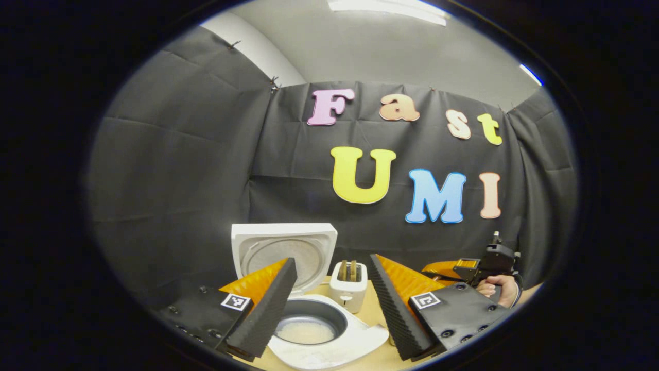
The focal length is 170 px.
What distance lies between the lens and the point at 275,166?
3.107ft

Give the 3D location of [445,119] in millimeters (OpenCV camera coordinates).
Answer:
(719, -488, 760)

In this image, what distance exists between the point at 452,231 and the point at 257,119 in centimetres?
145.9

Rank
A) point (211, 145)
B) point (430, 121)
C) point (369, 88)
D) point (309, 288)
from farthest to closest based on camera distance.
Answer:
point (369, 88) > point (430, 121) > point (211, 145) > point (309, 288)

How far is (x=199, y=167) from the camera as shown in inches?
23.46

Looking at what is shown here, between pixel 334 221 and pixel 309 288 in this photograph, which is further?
pixel 334 221

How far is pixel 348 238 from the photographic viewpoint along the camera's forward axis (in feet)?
2.768

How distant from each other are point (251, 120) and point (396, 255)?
129.5cm

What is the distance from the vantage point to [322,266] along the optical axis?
407mm

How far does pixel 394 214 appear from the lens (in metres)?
0.810

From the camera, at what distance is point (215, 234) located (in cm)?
67.5

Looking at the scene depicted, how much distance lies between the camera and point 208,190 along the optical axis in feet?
2.144

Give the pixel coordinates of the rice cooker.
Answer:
(309, 319)

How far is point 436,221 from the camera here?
2.459 feet

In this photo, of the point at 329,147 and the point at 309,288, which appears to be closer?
the point at 309,288

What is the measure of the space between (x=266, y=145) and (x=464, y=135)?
1269 millimetres

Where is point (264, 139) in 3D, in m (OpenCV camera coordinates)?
(-0.440, -0.367, 0.990)

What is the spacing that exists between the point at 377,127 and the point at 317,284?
3.007 ft
